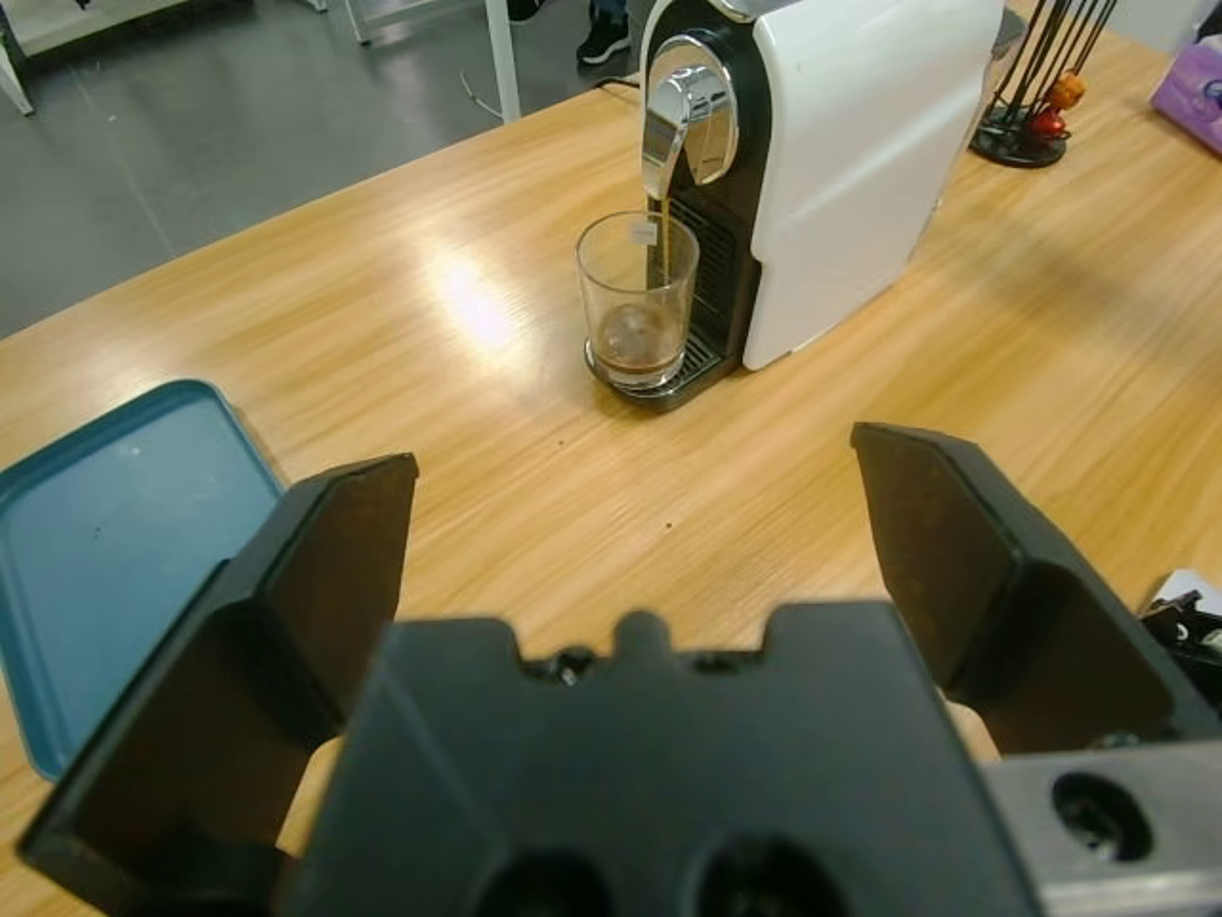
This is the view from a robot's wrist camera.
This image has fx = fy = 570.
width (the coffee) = 0.055 meters
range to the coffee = 0.352 meters
